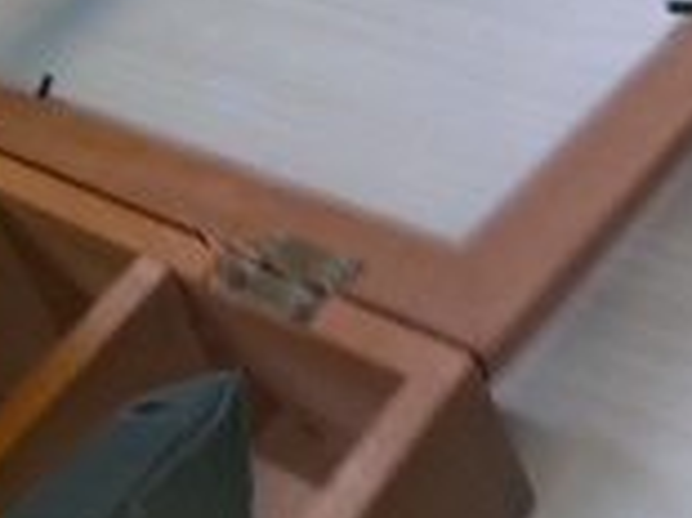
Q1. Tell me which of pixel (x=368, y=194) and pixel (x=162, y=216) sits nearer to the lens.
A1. pixel (x=162, y=216)

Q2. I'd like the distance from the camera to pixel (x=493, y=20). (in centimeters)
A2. 28.5

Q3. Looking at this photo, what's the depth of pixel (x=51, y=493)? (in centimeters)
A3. 7.9

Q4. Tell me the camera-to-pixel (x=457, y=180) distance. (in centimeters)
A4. 24.8

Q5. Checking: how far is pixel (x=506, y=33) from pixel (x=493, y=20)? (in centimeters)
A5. 0.8

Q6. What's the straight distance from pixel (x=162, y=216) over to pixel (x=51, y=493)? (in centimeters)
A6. 12.1

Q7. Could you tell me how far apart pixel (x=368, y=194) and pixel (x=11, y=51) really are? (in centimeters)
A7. 17.1

